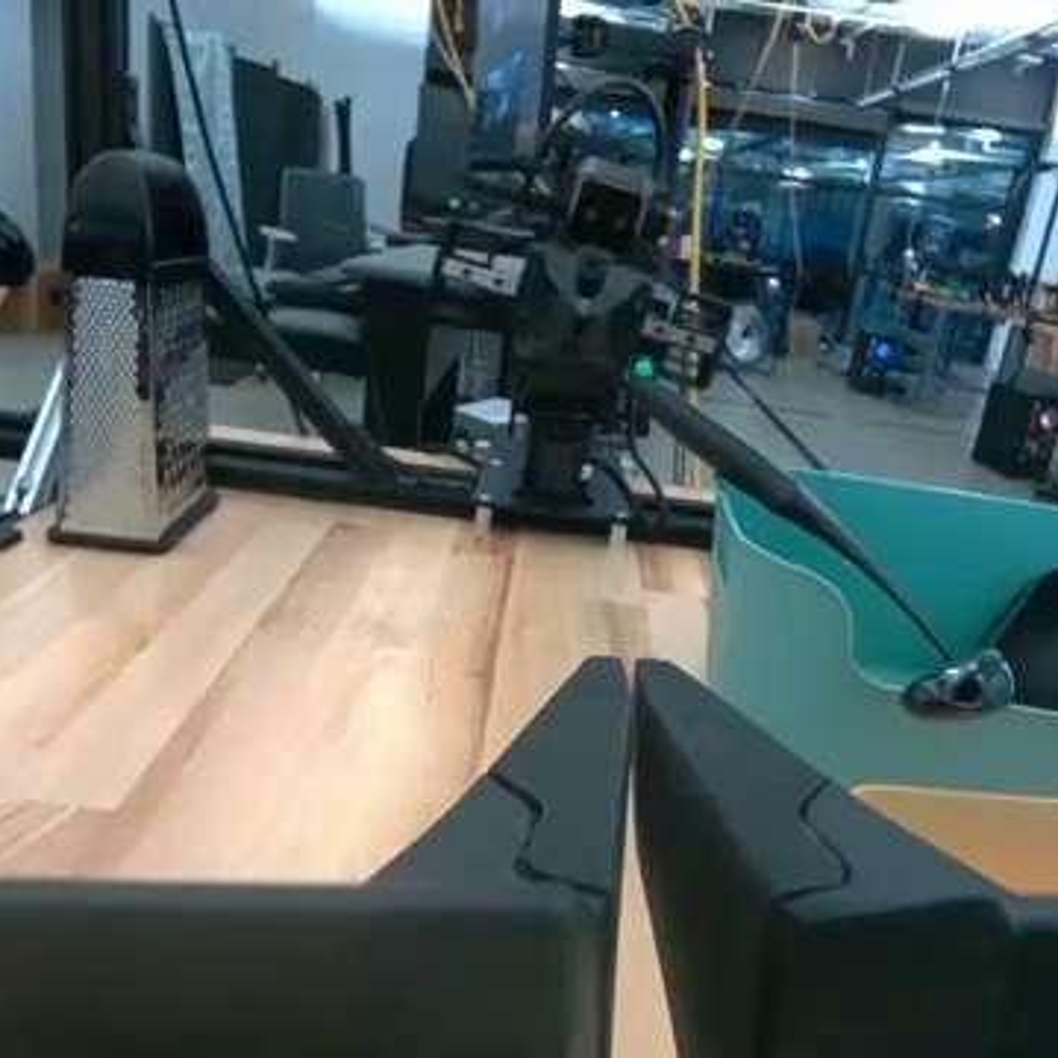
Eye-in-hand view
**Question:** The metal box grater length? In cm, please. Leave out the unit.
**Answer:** 24.8

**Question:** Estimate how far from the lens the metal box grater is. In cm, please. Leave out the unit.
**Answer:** 58.7

